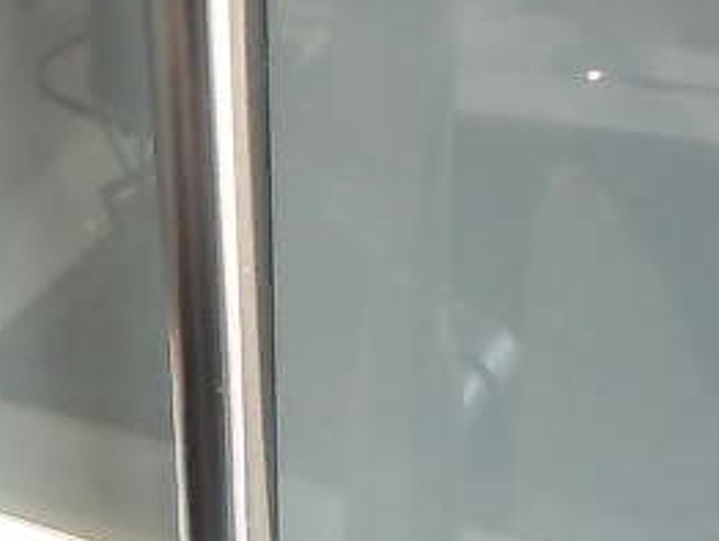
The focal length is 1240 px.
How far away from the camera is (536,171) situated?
12.33 inches

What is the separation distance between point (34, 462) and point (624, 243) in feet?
0.732

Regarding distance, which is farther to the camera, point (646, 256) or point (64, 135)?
point (64, 135)

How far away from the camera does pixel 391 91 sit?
314 millimetres

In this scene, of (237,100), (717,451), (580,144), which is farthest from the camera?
(717,451)

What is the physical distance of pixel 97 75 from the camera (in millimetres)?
341

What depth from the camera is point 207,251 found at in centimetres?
25.8

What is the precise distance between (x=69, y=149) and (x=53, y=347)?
75mm

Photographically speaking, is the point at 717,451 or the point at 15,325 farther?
the point at 15,325

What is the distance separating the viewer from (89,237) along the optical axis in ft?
1.218

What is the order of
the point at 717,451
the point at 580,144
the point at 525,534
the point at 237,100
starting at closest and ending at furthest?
the point at 237,100
the point at 580,144
the point at 717,451
the point at 525,534

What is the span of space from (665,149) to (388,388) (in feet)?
0.353

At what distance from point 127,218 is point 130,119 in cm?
3.2

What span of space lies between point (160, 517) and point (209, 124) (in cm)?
21.2

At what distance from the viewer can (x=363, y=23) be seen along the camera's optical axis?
0.307 meters

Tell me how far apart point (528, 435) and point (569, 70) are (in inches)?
4.22

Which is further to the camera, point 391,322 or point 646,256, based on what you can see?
point 391,322

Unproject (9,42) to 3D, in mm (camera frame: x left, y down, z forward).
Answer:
(100, -65, 346)

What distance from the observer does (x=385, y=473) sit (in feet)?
1.237

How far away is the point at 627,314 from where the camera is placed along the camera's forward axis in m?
0.325

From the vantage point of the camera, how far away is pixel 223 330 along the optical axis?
0.269m

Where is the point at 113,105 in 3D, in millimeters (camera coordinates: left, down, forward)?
(69, -46, 345)

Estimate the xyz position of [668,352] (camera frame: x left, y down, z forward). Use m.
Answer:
(-0.077, 0.020, 0.326)
